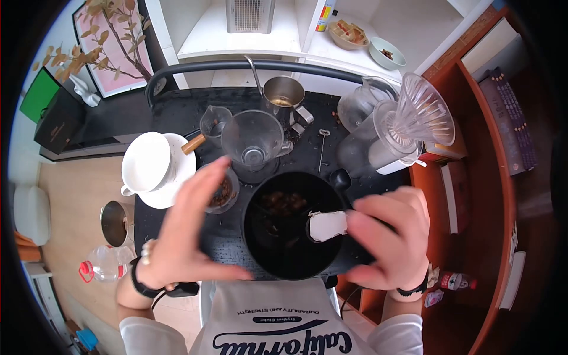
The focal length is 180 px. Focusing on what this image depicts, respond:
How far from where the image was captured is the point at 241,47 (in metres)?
0.37

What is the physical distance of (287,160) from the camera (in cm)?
34.0

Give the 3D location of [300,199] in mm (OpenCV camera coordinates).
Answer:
(14, 24, 193)

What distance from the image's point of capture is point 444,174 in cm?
50.1

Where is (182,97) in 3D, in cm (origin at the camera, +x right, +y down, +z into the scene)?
(-24.3, -18.2, 33.9)

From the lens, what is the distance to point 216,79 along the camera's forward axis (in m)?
0.74

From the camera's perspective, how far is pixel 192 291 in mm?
186

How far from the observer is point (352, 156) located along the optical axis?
355 mm

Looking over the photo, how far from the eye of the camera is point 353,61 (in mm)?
426

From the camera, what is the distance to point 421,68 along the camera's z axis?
35.7 cm

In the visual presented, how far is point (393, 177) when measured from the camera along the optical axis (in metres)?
0.41

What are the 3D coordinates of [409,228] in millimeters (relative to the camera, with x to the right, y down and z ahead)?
(77, 33, 94)
